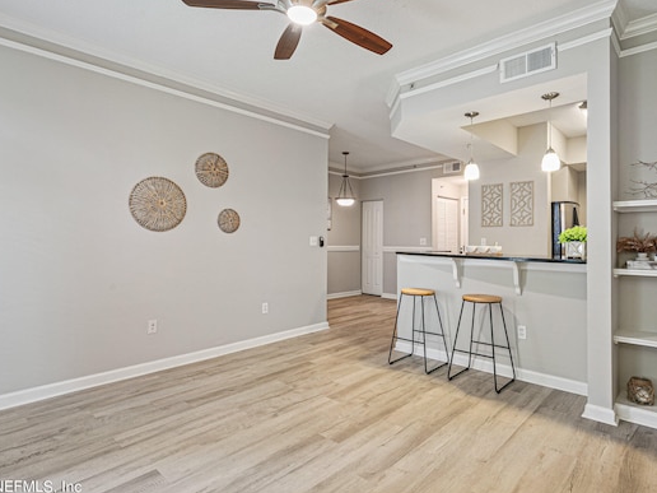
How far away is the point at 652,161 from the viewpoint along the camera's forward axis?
8.32 ft

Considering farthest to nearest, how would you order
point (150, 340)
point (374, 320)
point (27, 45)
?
point (374, 320)
point (150, 340)
point (27, 45)

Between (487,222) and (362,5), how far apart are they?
378 cm

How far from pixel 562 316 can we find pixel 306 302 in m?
3.01

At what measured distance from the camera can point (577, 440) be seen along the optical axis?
7.40 feet

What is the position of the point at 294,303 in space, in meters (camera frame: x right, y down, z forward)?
(-0.43, 0.75, 4.84)

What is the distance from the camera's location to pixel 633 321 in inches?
104

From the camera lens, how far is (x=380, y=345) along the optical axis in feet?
14.3

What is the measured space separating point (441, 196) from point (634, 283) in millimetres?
4760

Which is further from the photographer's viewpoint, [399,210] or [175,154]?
[399,210]

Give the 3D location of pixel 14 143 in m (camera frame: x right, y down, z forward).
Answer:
(-2.37, -0.78, 2.91)

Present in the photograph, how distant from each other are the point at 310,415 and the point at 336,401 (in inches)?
11.4

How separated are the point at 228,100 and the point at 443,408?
3.74 metres

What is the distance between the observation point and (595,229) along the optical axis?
2483 millimetres

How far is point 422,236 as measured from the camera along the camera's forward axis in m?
7.23

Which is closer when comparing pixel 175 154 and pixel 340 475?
pixel 340 475

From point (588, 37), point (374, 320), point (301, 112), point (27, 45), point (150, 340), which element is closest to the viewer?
point (588, 37)

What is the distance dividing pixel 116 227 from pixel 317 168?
260cm

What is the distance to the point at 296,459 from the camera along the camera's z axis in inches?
85.7

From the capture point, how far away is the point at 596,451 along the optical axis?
83.8 inches

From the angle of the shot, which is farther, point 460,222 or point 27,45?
point 460,222

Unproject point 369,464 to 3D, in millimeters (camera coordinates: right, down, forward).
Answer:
(240, 1236, 2100)

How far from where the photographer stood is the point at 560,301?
3015mm
